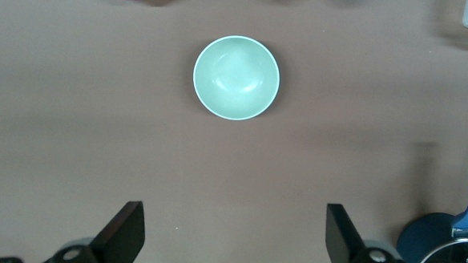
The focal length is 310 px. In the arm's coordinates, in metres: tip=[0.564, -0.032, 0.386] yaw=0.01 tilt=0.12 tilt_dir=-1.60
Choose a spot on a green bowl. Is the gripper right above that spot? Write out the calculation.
Green bowl: pixel (236, 77)
Going straight down, the gripper lands at: (250, 80)
Error right in the picture ≈ -0.025 m
Error up in the picture ≈ 0.005 m
Picture right, in the arm's axes = (cos(yaw), sin(yaw)) = (cos(0.01), sin(0.01)) = (1.000, 0.010)
Picture up, in the arm's axes = (-sin(yaw), cos(yaw)) = (-0.010, 1.000)
Move = error right * picture right + error up * picture up = -0.025 * (1.000, 0.010) + 0.005 * (-0.010, 1.000) = (-0.025, 0.005) m
New position = tip + move = (0.564, -0.032) + (-0.025, 0.005) = (0.539, -0.027) m
Distance to move = sqrt((-0.025)^2 + 0.005^2) = 0.025 m
Lined up (within 0.02 m)? 0.025 >= 0.02, so no
